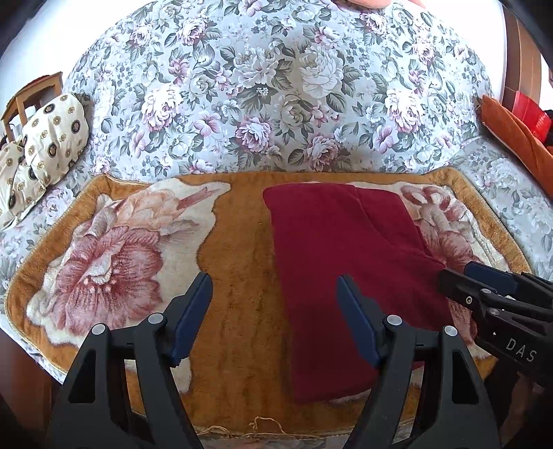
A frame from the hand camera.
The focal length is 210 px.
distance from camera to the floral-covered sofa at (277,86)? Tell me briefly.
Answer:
39.3cm.
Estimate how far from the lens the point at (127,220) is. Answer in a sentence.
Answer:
It's about 35.4cm away.
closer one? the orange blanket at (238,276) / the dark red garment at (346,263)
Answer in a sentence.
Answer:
That would be the dark red garment.
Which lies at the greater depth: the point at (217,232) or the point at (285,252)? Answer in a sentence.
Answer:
That's the point at (217,232).
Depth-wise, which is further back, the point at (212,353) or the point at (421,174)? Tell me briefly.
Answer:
Probably the point at (421,174).
